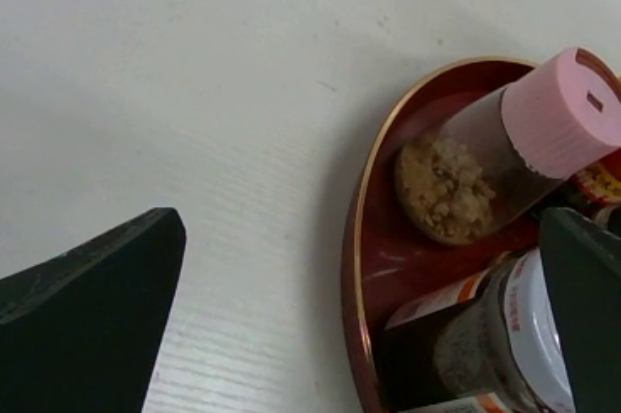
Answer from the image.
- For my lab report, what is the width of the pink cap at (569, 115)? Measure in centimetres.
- 5.4 centimetres
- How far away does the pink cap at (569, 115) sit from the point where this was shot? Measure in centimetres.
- 25.5 centimetres
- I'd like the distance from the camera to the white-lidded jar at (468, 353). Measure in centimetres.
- 23.6 centimetres
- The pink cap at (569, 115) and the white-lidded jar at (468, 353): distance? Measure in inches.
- 3.8 inches
